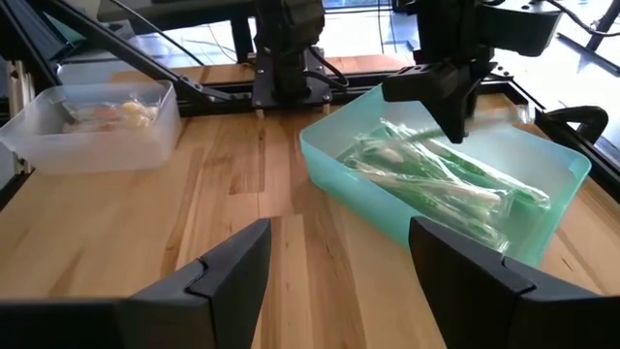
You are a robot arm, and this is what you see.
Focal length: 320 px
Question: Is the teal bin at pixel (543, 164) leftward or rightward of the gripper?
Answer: right

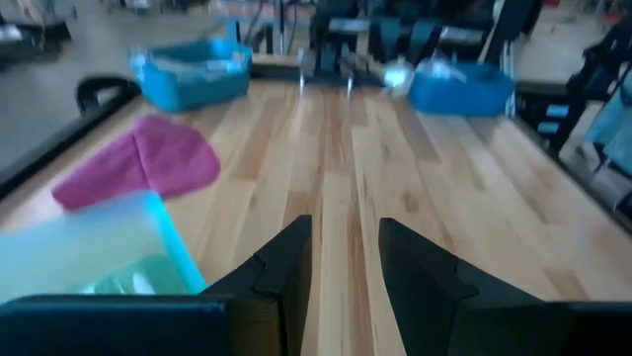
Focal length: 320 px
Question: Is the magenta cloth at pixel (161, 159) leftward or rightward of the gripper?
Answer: left

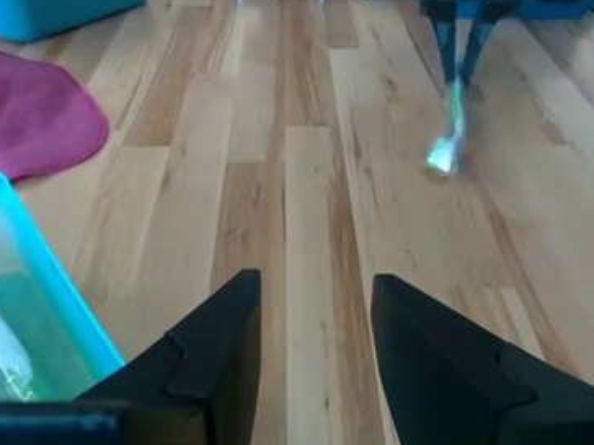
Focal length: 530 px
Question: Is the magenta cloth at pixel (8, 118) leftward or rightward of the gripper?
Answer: left

